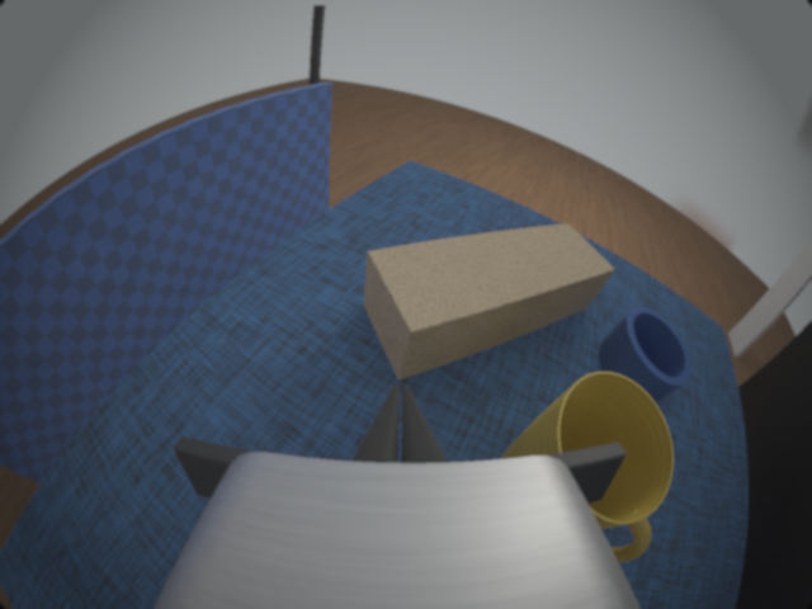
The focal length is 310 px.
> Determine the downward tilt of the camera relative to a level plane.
48 degrees
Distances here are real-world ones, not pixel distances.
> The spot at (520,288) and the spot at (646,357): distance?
20.6 cm
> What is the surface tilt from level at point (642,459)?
88 degrees
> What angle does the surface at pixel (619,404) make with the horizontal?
88 degrees
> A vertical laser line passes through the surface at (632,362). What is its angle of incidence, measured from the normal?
90 degrees
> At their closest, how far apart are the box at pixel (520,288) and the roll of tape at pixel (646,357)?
4.0 cm
